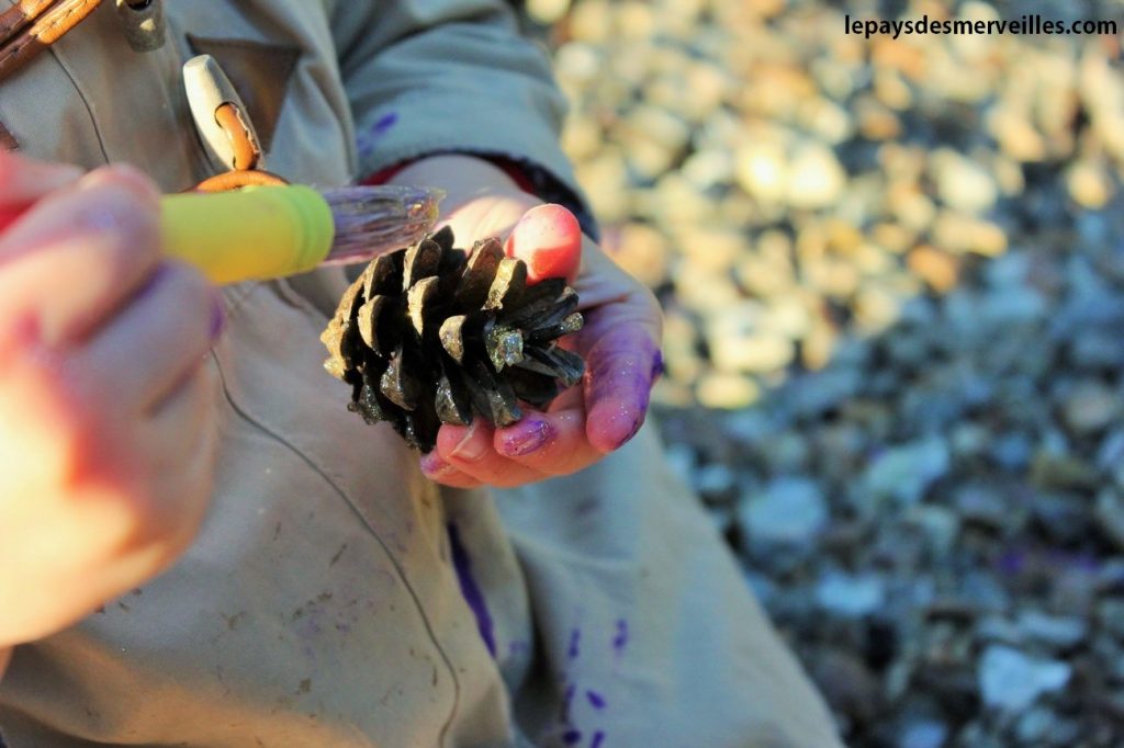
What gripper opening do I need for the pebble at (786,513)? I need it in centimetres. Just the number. 4
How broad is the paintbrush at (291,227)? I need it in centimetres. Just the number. 2
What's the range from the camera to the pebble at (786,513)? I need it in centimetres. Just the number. 80
